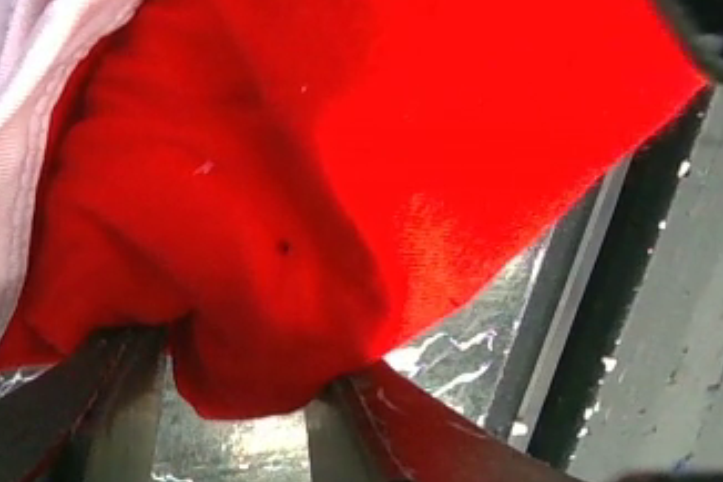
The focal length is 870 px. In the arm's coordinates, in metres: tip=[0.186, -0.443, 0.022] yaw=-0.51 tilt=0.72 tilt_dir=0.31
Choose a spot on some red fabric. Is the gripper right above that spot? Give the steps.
Red fabric: at (406, 61)
Spot straight below the gripper: (198, 294)
Offset right in the picture ≈ -0.004 m
Offset up in the picture ≈ 0.052 m
Picture right, in the arm's axes = (cos(yaw), sin(yaw)) = (cos(-0.51), sin(-0.51)) = (0.873, -0.488)
Picture up, in the arm's axes = (-sin(yaw), cos(yaw)) = (0.488, 0.873)
Move = offset right × picture right + offset up × picture up = -0.004 × (0.873, -0.488) + 0.052 × (0.488, 0.873) = (0.022, 0.047) m
Goal = tip + move = (0.186, -0.443) + (0.022, 0.047) = (0.208, -0.396) m
Distance to move = √(0.022² + 0.047²) = 0.052 m
Lined up (within 0.02 m)? 0.052 ≥ 0.02, so no
